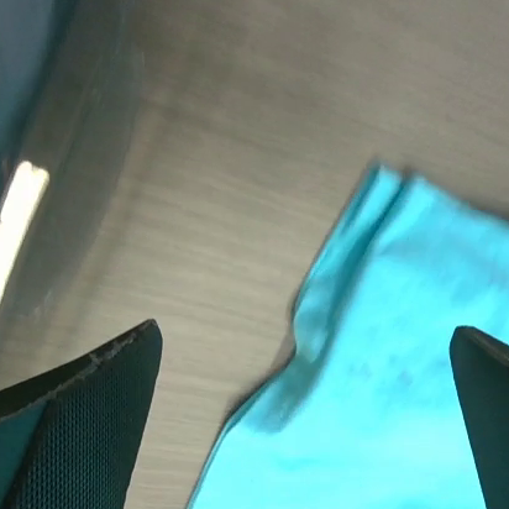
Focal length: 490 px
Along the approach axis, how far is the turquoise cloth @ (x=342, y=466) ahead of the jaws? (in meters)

~0.028 meters

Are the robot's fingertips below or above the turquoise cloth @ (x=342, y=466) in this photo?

above

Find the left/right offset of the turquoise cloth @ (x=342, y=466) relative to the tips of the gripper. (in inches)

0.7 inches to the right

